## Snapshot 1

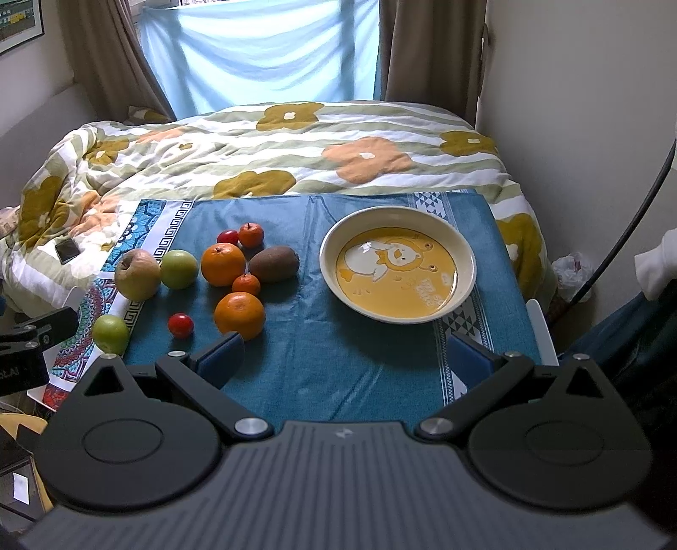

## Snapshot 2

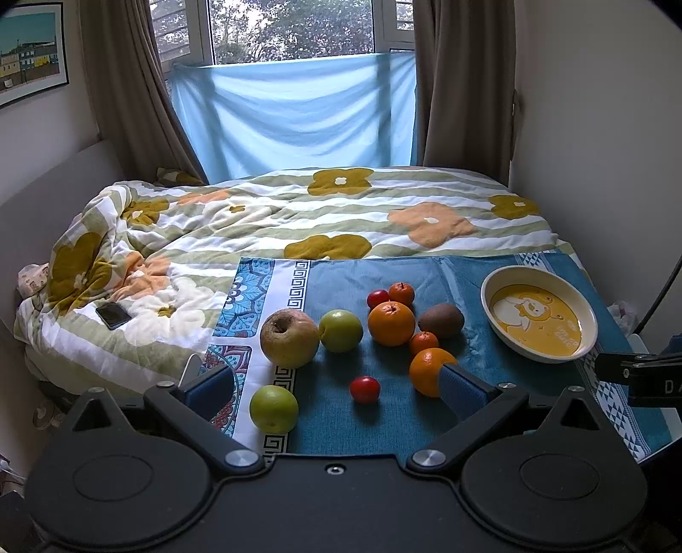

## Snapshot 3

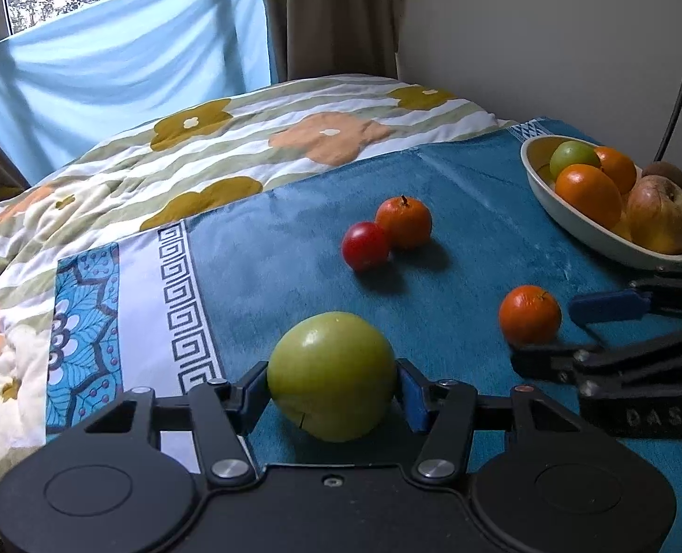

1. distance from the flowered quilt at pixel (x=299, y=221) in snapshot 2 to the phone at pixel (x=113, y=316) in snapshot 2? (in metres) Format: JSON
{"value_m": 0.693}
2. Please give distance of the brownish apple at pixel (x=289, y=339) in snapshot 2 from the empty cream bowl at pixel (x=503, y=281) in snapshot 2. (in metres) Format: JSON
{"value_m": 0.353}
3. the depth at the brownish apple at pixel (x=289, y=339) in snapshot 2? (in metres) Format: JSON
{"value_m": 0.358}
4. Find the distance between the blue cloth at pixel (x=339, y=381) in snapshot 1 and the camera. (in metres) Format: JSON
{"value_m": 0.318}
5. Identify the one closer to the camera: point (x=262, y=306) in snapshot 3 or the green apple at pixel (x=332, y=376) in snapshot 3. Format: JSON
{"value": "green apple at pixel (x=332, y=376) in snapshot 3"}
